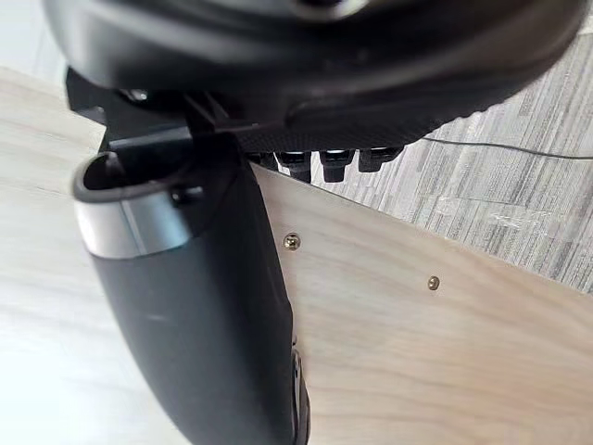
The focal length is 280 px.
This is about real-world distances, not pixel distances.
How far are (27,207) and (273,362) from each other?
9.8 cm

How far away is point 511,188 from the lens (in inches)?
36.41

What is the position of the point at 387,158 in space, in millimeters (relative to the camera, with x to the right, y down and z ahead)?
(37, -29, 121)

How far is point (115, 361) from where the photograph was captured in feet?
0.383

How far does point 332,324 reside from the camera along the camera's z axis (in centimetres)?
14.0

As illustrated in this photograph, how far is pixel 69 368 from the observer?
0.366 feet

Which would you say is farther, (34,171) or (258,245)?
(34,171)

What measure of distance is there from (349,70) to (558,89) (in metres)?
1.172

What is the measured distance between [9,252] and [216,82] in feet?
0.348

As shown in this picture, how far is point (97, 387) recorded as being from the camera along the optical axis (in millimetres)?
117

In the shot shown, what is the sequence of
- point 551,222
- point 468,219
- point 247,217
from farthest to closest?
point 468,219 → point 551,222 → point 247,217

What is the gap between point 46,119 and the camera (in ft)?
0.298

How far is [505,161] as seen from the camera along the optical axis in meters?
0.938

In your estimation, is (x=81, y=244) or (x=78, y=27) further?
(x=81, y=244)

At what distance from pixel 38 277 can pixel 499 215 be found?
1143 millimetres

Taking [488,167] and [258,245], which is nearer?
[258,245]

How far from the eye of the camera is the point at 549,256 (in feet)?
2.821

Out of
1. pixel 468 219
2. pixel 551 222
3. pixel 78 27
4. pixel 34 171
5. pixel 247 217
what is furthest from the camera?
pixel 468 219

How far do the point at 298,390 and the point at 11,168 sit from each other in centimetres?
14.0

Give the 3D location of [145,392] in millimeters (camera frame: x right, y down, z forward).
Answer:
(-70, 74, 124)

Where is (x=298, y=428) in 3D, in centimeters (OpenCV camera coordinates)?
(-0.1, 8.7, 12.0)

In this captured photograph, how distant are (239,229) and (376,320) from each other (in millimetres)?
114

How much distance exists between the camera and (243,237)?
0.205ft
